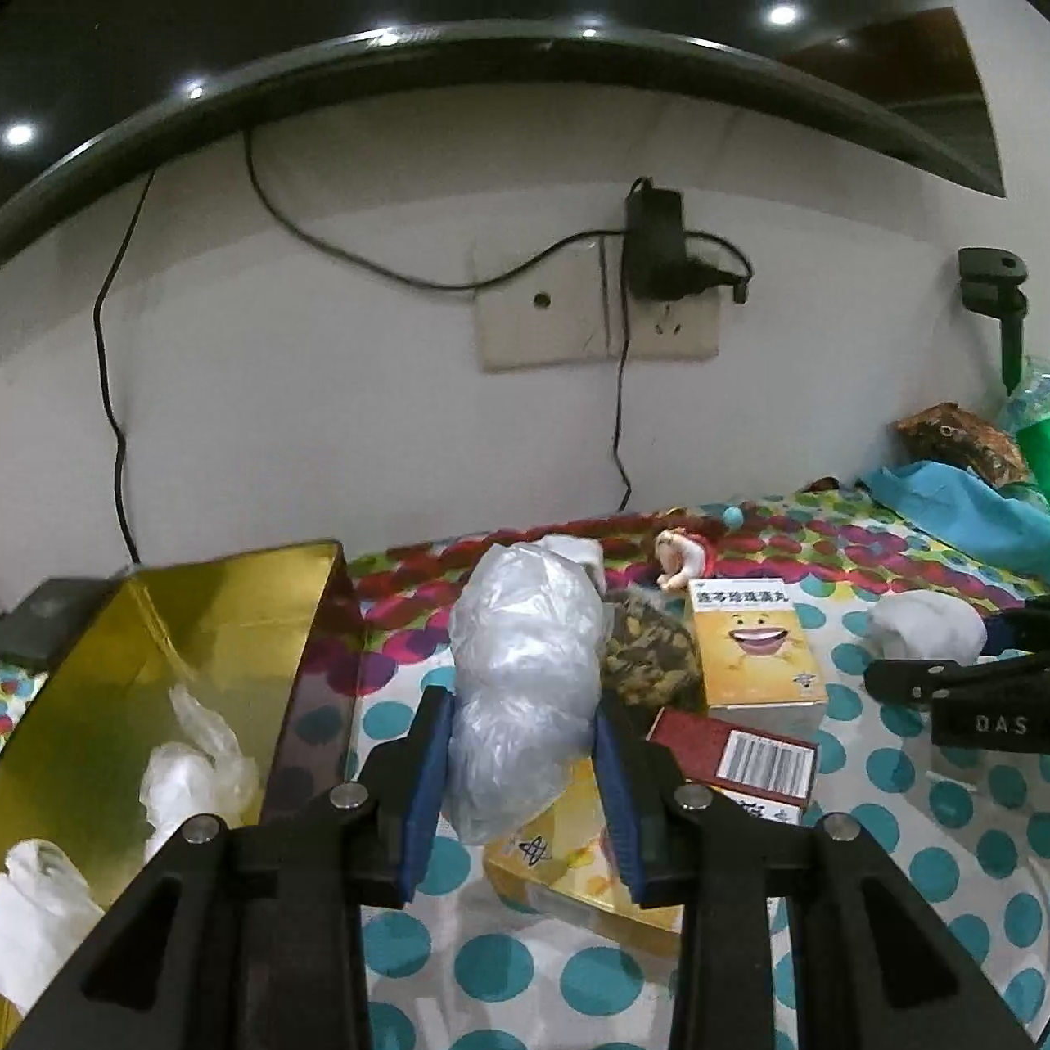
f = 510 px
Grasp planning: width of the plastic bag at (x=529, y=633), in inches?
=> I'd put it at 1.2 inches.
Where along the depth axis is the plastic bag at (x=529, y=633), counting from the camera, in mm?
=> 105 millimeters from the camera.
